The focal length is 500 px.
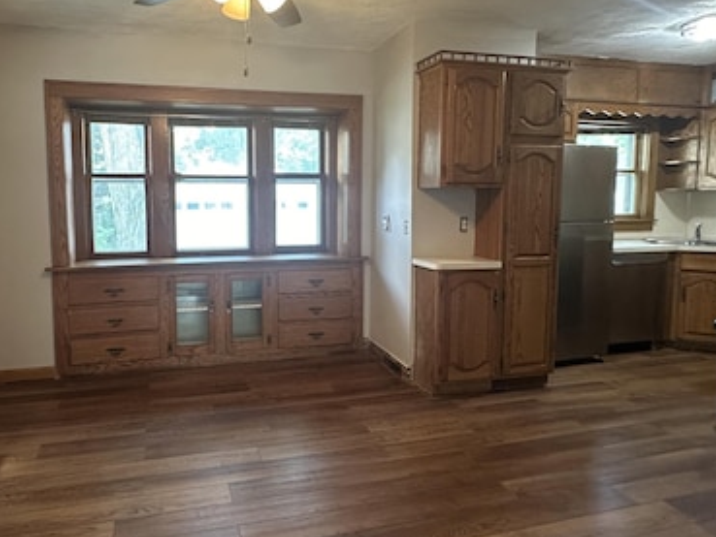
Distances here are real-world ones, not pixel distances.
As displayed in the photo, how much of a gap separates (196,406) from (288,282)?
4.12 feet

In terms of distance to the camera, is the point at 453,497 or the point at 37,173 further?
the point at 37,173

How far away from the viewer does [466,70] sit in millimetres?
3208

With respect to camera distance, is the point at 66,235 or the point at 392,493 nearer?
the point at 392,493

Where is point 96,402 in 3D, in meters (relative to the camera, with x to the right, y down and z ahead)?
(-1.73, 0.87, 3.10)

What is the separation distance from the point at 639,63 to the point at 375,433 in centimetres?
407

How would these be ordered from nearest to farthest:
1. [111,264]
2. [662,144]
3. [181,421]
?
[181,421], [111,264], [662,144]

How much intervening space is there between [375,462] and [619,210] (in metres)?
3.84

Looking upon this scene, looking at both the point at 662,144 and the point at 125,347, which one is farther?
the point at 662,144

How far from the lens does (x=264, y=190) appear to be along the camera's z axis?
4.13 metres

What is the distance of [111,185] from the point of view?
3685 mm

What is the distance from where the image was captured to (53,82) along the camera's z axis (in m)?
3.19

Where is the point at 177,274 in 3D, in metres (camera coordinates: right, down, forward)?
(-1.41, 0.04, 3.68)

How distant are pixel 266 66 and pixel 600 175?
274 cm

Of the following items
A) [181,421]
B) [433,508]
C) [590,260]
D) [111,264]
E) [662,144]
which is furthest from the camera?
[662,144]

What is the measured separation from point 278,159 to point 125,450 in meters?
2.56

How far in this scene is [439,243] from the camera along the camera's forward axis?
12.1 ft

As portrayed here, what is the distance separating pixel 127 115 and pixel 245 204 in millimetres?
1177

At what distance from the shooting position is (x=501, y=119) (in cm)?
334

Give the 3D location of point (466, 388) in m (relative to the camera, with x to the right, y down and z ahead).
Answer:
(0.71, 0.81, 3.58)

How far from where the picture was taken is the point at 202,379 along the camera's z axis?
3600mm

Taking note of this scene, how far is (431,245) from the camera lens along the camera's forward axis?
3.65 meters

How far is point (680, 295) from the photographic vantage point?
4.67m
